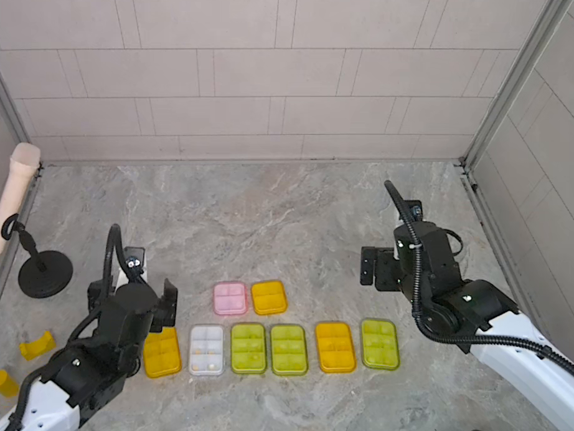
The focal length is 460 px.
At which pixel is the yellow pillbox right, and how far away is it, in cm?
(337, 353), 88.3 cm
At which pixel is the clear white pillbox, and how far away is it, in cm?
(206, 345), 89.7 cm
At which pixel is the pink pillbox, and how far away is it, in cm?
(230, 297), 95.6 cm
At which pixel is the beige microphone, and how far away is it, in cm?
(23, 163), 79.8 cm
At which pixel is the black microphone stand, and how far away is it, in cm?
(42, 269), 99.1 cm
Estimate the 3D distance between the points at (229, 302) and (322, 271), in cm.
22.3
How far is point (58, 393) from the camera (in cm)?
53.1
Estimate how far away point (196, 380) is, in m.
0.86
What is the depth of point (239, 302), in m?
0.95
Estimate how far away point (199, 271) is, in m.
1.02
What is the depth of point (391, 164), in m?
1.23
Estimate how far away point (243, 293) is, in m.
0.97
